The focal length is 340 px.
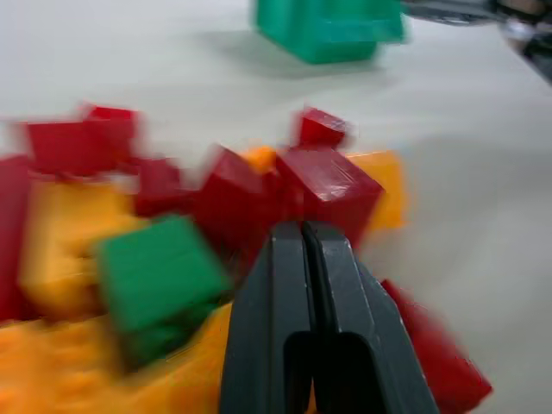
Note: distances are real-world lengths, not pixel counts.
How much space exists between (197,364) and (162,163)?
0.321 ft

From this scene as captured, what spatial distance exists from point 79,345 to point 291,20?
32.3cm

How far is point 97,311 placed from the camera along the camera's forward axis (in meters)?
0.11

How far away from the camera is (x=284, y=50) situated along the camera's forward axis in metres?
0.39

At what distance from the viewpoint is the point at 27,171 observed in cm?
13.7

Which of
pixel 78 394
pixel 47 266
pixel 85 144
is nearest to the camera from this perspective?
pixel 78 394

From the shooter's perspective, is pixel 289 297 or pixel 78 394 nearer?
pixel 289 297

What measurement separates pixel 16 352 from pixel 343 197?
104 mm

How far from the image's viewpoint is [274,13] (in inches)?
13.50

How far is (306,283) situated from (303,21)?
0.31 m

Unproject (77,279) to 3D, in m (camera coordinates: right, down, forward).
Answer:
(-0.064, 0.023, 0.109)

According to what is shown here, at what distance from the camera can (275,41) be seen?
364 mm

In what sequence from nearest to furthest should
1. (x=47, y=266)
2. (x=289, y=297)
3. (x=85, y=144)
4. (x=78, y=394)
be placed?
(x=289, y=297) < (x=78, y=394) < (x=47, y=266) < (x=85, y=144)

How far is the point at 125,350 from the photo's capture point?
0.10m

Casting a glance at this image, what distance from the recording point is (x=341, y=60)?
0.36 metres

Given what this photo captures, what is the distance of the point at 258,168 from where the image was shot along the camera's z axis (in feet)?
0.47

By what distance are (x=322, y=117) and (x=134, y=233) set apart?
0.10 meters

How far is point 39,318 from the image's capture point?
110 millimetres

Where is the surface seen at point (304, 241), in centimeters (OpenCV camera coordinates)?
(0.6, 0.7, 7.8)

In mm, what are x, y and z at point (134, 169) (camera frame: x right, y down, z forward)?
(-65, -18, 155)

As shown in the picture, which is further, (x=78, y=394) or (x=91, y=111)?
(x=91, y=111)

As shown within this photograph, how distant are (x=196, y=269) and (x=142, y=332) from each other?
0.02 meters

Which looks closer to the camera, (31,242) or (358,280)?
(358,280)
